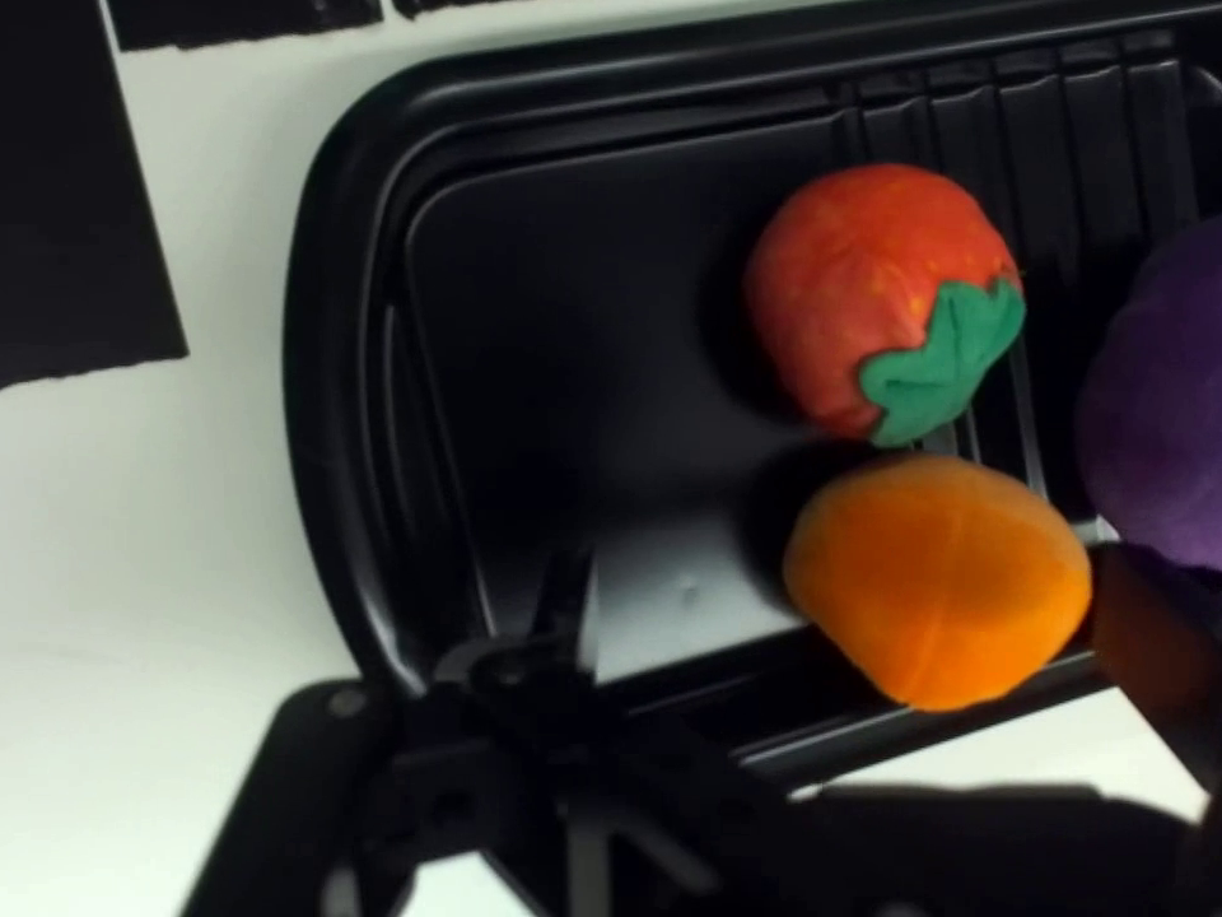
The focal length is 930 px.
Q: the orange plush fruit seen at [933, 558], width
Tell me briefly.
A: Approximately 53 mm.
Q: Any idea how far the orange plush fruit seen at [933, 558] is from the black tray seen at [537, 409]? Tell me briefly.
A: Just about 88 mm.
